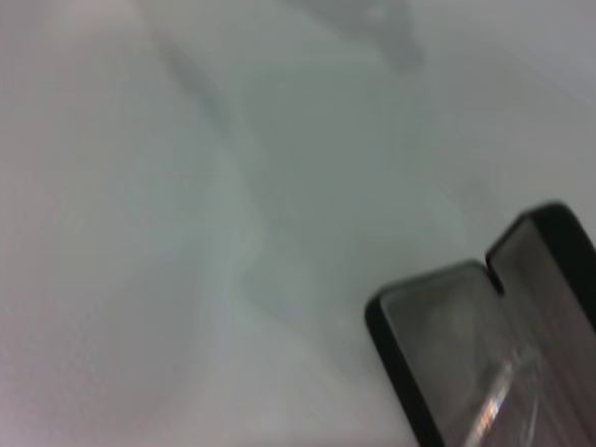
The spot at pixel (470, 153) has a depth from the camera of 0.324 meters.
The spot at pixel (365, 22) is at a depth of 0.333 meters.
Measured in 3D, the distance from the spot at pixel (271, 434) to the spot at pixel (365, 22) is 0.221 meters.
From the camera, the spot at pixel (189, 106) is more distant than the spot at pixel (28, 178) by 0.041 meters.
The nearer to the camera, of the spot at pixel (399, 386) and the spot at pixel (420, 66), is the spot at pixel (399, 386).
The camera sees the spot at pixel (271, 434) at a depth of 0.222 meters.
